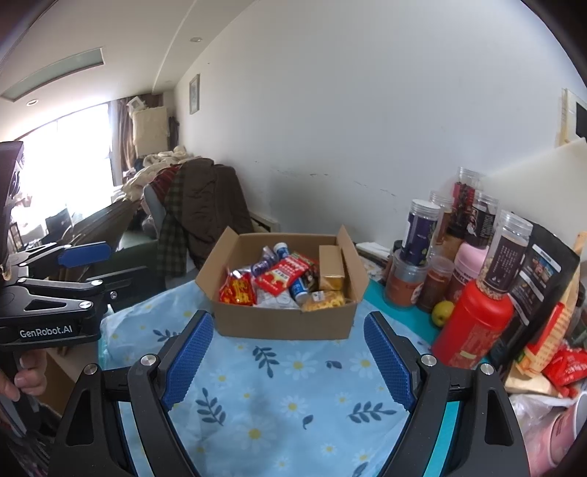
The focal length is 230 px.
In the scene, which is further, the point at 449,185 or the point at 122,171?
the point at 122,171

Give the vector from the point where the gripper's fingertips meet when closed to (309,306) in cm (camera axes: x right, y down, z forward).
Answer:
(3.3, 5.8, 24.2)

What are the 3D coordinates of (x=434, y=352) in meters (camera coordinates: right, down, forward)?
(0.251, 0.177, 0.305)

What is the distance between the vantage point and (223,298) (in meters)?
0.382

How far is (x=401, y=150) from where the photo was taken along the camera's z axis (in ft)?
1.691

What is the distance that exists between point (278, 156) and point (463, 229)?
801 millimetres

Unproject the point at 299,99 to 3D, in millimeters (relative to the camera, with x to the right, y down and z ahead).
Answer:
(39, -588, 738)

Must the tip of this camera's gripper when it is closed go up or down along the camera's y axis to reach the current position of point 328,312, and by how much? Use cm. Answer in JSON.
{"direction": "down", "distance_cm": 5.5}

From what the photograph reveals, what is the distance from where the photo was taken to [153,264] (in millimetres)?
988

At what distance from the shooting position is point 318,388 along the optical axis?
28.4 centimetres

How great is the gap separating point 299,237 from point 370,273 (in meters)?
0.211

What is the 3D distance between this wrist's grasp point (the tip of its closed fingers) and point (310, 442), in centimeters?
22.1

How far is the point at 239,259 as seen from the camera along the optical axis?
52.4 cm

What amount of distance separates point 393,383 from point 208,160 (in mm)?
1080

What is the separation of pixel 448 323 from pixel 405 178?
0.406 metres

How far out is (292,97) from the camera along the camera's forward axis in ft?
2.495

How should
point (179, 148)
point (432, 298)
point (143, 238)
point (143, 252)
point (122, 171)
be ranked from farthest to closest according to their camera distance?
1. point (122, 171)
2. point (179, 148)
3. point (143, 238)
4. point (143, 252)
5. point (432, 298)

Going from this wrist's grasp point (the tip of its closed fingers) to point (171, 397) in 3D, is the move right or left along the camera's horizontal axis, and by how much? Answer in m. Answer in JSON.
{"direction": "left", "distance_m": 0.046}

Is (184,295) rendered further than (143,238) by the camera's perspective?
No

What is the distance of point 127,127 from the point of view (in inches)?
87.61

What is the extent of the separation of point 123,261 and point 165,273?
0.316 meters

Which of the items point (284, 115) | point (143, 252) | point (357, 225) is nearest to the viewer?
point (357, 225)

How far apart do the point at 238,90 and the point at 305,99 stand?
0.602 m

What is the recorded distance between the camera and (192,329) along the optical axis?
96mm

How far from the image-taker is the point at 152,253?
96.5cm

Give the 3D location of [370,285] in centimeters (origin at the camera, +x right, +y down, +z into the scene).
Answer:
(19.4, 8.3, 51.2)

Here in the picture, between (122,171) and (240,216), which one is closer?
(240,216)
